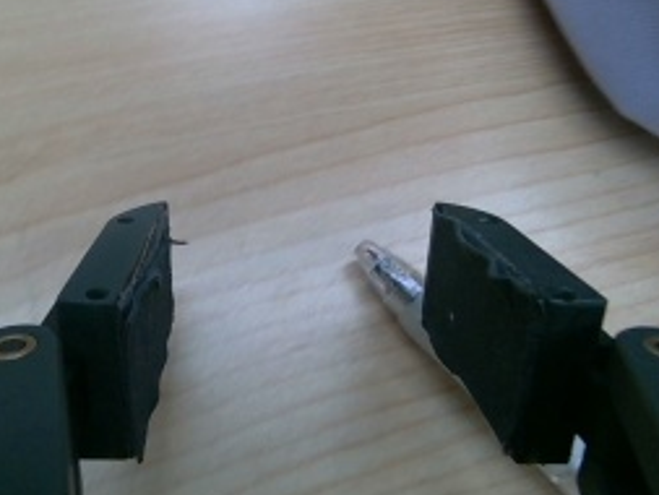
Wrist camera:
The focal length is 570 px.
Query: From the camera, how far is the spot at column 657, row 134? Roughly is fine.
Result: Approximately 141 mm.
Query: Based on this photo, what's the distance between the spot at column 657, row 134 and the spot at column 319, row 285? Roughly is fine.
Result: Approximately 87 mm.
Query: depth check: the spot at column 405, row 217 vs the spot at column 634, row 363, which is farther
Result: The spot at column 405, row 217.
Query: Let me know the depth of the spot at column 652, row 394. Roughly is fine.
Result: Approximately 64 mm.
